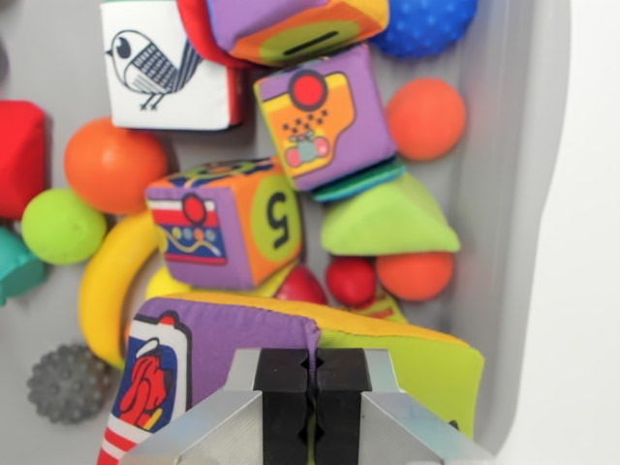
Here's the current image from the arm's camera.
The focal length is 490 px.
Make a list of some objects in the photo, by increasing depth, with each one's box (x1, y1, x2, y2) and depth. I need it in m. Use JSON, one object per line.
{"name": "white bird fabric cube", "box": [102, 0, 241, 131], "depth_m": 0.320}
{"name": "blue textured ball", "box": [371, 0, 478, 58], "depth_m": 0.321}
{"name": "purple fabric cube", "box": [255, 45, 396, 191], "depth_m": 0.322}
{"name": "purple fabric cube", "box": [146, 157, 302, 290], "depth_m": 0.328}
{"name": "green plastic triangular block", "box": [322, 173, 460, 256], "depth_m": 0.346}
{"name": "orange ball", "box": [387, 78, 466, 161], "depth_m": 0.350}
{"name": "orange ball", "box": [64, 118, 168, 214], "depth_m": 0.352}
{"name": "lime green ball", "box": [21, 189, 107, 265], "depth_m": 0.380}
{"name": "orange ball", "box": [377, 252, 453, 301], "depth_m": 0.388}
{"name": "red toy block", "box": [0, 101, 46, 220], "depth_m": 0.392}
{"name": "red ball", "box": [274, 265, 327, 304], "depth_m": 0.396}
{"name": "red ball", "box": [326, 257, 377, 308], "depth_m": 0.407}
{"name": "gray spiky ball", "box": [27, 344, 110, 424], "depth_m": 0.411}
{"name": "yellow toy banana", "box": [78, 211, 158, 368], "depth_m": 0.416}

